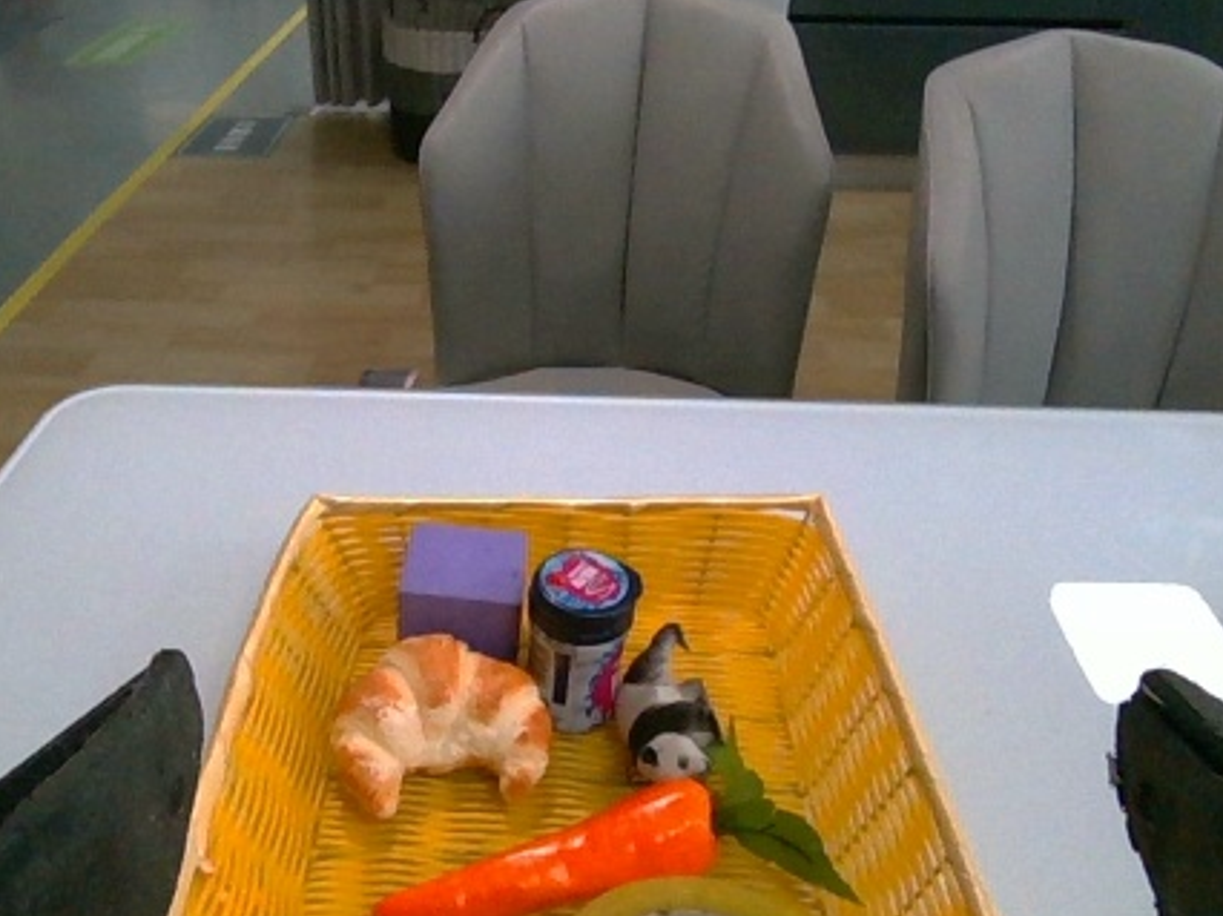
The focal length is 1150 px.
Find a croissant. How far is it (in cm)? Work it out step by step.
Pixel: (440, 704)
Edges: (332, 737), (542, 704)
Size in pixels = √((542 - 332)² + (737 - 704)²) = 213 px
Actual size ≈ 9.2 cm
Depth = focal length × actual size / size in pixels = 1150 × 9.2 / 213 = 49.7 cm
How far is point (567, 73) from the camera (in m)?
1.234
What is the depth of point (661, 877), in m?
0.411
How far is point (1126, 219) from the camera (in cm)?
113.2
